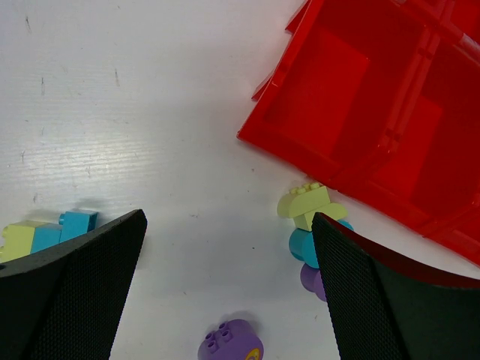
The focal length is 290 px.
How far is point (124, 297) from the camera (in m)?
0.127
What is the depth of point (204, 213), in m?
0.296
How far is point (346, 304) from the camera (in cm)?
10.4
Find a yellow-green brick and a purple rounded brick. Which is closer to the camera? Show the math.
Yellow-green brick: at (17, 234), depth: about 22.9 cm
Purple rounded brick: at (235, 341), depth: about 27.0 cm
Compare the depths: 22.9 < 27.0
Closer to the camera: yellow-green brick
